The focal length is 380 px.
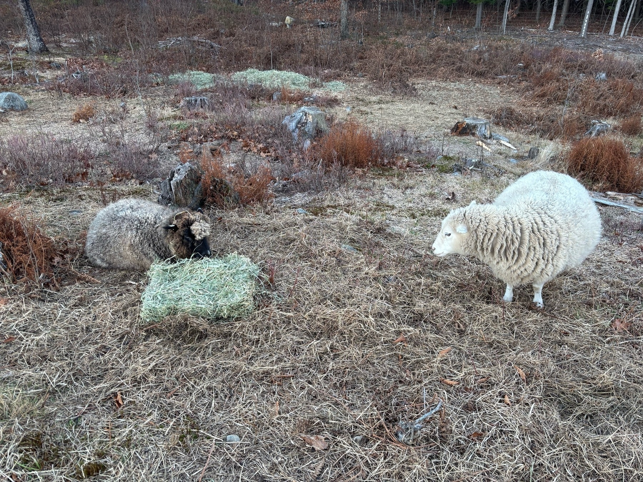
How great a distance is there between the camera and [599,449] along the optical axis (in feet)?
9.44

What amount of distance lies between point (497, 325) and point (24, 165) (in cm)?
807

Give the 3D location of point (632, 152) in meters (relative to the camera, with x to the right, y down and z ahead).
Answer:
(7.89, -2.24, 9.73)

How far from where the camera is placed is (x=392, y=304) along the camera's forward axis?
429 centimetres

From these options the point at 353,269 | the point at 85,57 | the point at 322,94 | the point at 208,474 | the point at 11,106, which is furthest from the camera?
the point at 85,57

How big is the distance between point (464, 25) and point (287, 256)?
34.7 meters

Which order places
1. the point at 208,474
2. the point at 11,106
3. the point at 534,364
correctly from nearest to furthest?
1. the point at 208,474
2. the point at 534,364
3. the point at 11,106

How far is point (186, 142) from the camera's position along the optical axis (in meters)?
9.27

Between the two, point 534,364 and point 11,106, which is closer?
point 534,364

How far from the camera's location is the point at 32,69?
14898 mm

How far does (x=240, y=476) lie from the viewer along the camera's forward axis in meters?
2.64

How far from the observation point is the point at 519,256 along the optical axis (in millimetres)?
4227

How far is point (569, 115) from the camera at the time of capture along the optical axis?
1223 cm

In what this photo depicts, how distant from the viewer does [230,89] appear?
13453 mm

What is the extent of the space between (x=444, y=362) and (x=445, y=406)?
1.67 feet

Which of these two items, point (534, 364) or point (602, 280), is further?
point (602, 280)

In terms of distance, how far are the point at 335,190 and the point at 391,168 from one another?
1.88 meters

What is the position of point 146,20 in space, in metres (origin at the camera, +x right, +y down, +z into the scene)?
(-9.42, -11.90, 20.67)

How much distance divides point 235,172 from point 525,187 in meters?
4.70

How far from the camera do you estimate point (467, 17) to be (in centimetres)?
3444

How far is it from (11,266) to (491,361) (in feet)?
16.5

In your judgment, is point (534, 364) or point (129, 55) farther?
point (129, 55)

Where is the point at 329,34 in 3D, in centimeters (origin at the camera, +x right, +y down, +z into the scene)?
(48, -1175, 2186)
